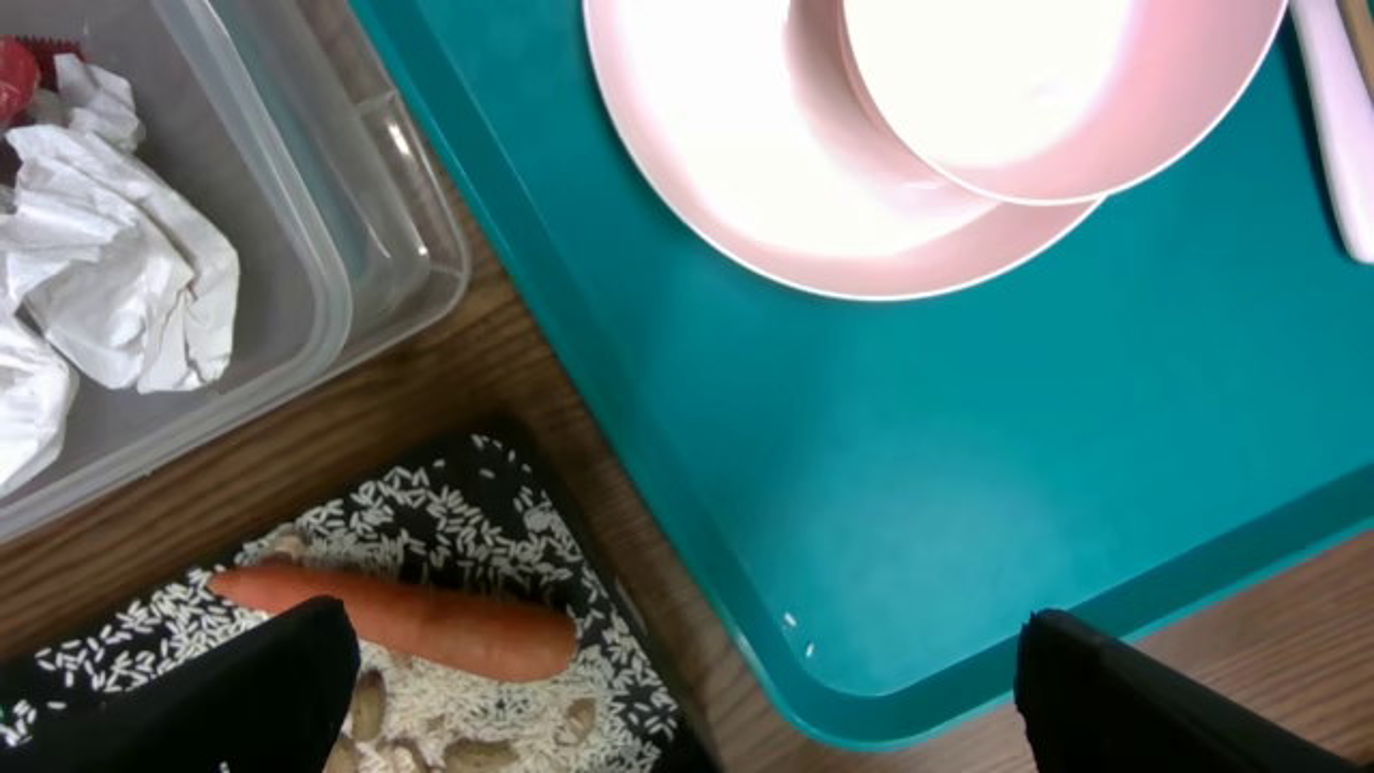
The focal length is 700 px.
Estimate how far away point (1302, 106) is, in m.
0.234
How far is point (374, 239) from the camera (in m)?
0.230
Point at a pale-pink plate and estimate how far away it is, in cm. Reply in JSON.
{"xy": [788, 179], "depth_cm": 23.0}
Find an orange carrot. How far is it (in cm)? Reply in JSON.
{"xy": [503, 640], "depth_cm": 24.5}
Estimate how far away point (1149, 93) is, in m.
0.209
